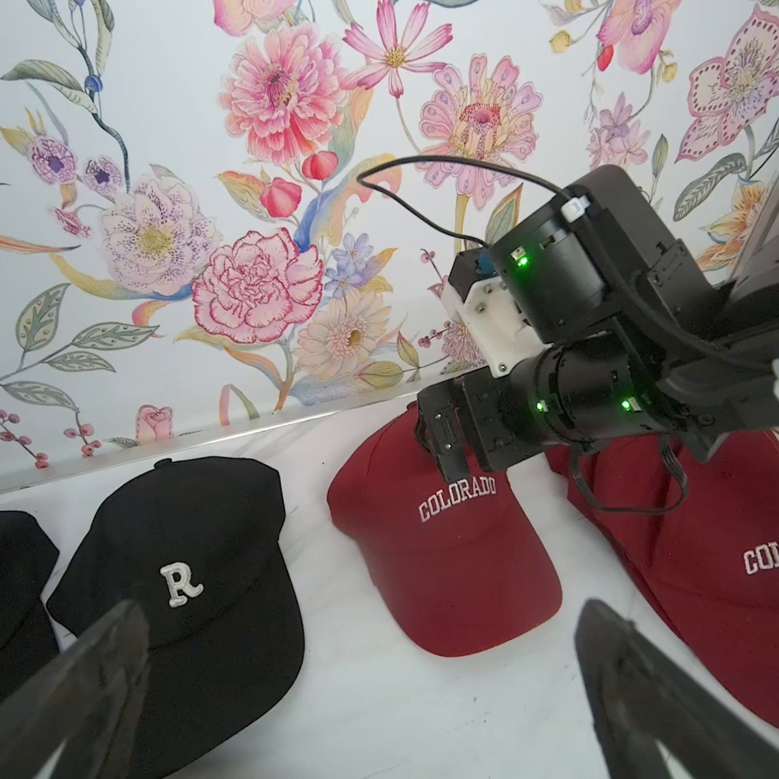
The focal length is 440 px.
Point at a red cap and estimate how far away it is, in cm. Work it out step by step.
Location: (461, 572)
Opposite edges: (372, 579), (510, 492)
Size in pixels = √((510 − 372)² + (579 − 492)²) = 163 px
Actual size ≈ 14.8 cm
Distance = focal length × actual size / size in pixels = 440 × 14.8 / 163 = 40.0 cm
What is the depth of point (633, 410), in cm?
20.4
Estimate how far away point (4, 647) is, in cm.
35.5
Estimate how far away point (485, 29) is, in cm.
43.8
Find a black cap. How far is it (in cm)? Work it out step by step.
Location: (180, 550)
Opposite edges: (133, 479), (251, 722)
Size in pixels = √((251 − 133)² + (722 − 479)²) = 270 px
Actual size ≈ 20.3 cm
Distance = focal length × actual size / size in pixels = 440 × 20.3 / 270 = 33.1 cm
